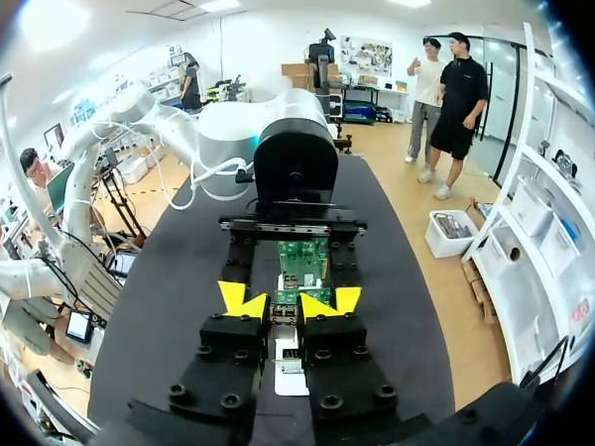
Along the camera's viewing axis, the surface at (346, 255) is 16.4 centimetres out.
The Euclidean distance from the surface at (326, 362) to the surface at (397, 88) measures 496.0 centimetres.
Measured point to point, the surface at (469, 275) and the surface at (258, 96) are 387.4 centimetres apart.
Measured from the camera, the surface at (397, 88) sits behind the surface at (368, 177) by 280.5 centimetres.
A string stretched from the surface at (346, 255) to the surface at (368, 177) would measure 54.2 centimetres.
